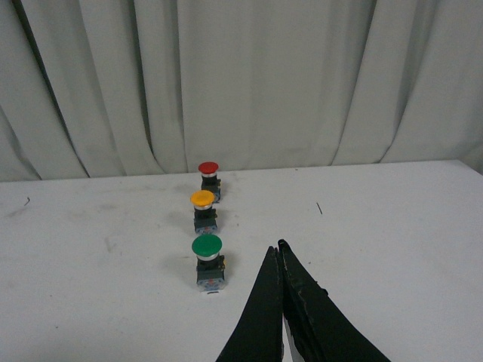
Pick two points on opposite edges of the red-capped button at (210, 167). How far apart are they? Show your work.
True span ≈ 3.7 cm
Edges: (198, 167), (218, 167)
Span in pixels = 218 - 198 = 20 px
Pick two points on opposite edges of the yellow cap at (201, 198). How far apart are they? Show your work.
True span ≈ 3.8 cm
Edges: (190, 198), (214, 198)
Span in pixels = 214 - 190 = 24 px
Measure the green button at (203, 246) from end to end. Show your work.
True span ≈ 3.6 cm
Edges: (194, 251), (219, 239)
Span in pixels = √((219 - 194)² + (251 - 239)²) = 28 px
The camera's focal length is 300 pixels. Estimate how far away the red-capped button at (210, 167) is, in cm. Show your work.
Distance from the camera = focal length × true span / span in pixels = 300 × 3.7 / 20 = 55.5 cm
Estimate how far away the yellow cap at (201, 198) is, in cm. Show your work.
Distance from the camera = focal length × true span / span in pixels = 300 × 3.8 / 24 = 47.5 cm
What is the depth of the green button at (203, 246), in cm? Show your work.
Distance from the camera = focal length × true span / span in pixels = 300 × 3.6 / 28 = 38.6 cm
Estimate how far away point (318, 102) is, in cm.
59.6
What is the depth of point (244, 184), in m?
0.65
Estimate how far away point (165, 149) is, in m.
0.65
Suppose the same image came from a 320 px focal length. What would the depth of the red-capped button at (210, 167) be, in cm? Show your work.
Distance from the camera = focal length × true span / span in pixels = 320 × 3.7 / 20 = 59.2 cm
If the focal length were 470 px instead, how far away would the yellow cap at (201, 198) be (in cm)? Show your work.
Distance from the camera = focal length × true span / span in pixels = 470 × 3.8 / 24 = 74.4 cm
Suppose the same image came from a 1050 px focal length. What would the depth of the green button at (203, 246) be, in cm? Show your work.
Distance from the camera = focal length × true span / span in pixels = 1050 × 3.6 / 28 = 135.0 cm
